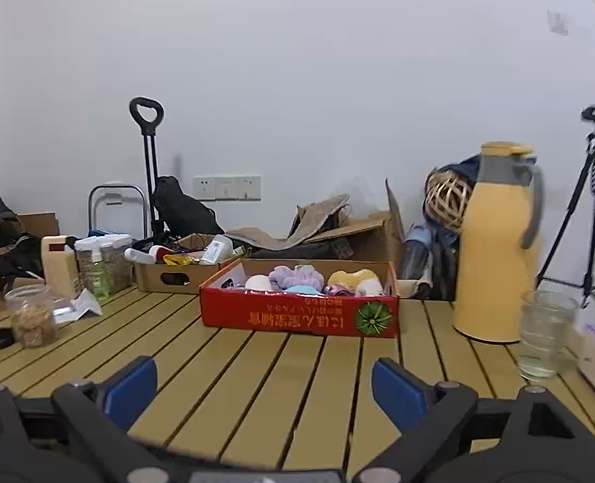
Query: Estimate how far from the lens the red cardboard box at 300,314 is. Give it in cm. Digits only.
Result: 62.3
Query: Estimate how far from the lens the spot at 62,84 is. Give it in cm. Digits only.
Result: 147.8
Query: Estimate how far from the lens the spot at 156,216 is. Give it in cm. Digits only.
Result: 126.4
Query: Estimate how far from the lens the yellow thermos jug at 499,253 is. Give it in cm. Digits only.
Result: 55.2
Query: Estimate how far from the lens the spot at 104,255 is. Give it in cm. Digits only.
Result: 81.4
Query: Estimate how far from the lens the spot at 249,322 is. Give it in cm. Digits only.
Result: 64.3
